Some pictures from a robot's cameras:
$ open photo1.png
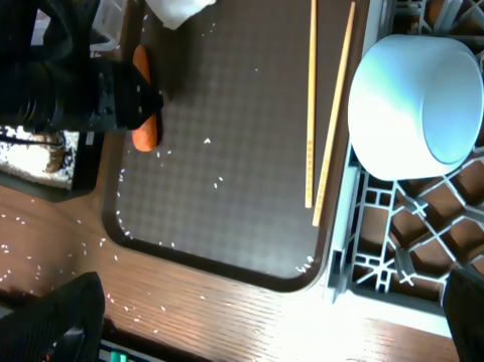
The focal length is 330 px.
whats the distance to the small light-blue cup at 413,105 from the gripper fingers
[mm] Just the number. 170
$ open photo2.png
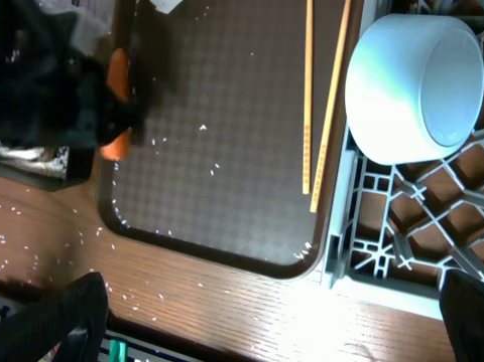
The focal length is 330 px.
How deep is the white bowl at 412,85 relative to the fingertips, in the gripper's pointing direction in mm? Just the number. 143
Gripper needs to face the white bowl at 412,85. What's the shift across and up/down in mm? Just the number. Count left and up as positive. (-85, 40)
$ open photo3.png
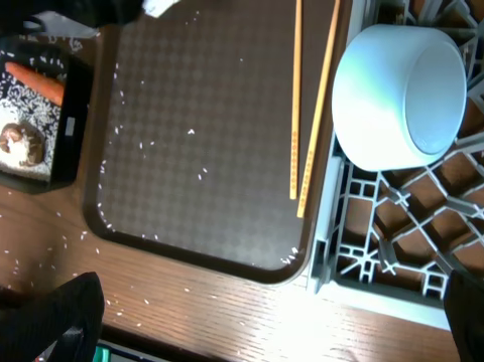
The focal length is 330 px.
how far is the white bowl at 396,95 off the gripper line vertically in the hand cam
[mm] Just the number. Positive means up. 32
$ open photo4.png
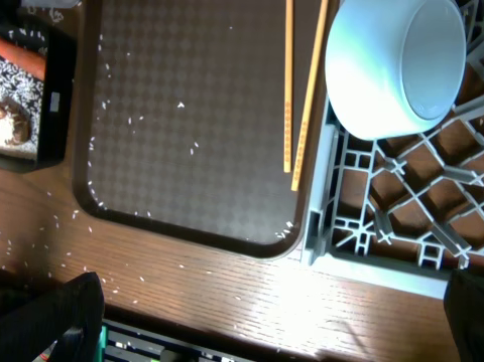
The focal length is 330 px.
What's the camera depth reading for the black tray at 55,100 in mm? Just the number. 388
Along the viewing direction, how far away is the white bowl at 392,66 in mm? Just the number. 203
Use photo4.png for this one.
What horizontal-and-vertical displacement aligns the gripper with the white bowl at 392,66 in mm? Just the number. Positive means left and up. (-71, 51)
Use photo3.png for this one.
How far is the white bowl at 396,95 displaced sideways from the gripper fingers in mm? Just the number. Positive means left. -77
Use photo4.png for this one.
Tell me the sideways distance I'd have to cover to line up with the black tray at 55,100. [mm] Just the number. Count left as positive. 269
